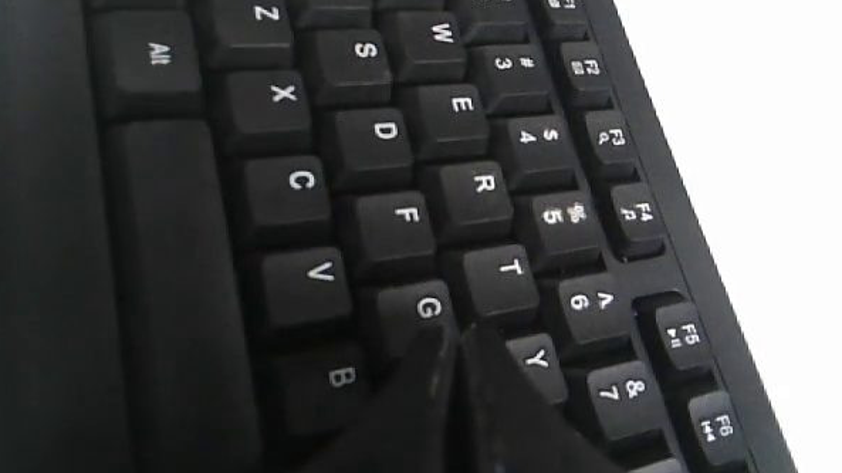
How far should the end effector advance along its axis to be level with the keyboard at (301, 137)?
Roughly 3.2 centimeters
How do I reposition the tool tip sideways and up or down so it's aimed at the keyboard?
2.9 centimeters left and 4.1 centimeters up
